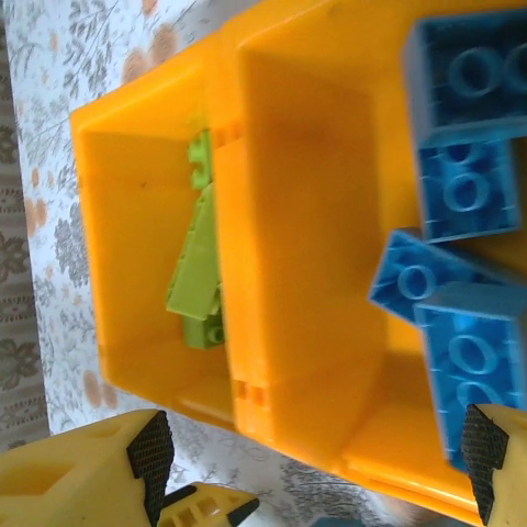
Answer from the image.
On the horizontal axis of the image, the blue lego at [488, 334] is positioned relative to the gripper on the right.
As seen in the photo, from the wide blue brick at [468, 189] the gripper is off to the left.
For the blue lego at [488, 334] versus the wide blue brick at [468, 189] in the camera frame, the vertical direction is down.
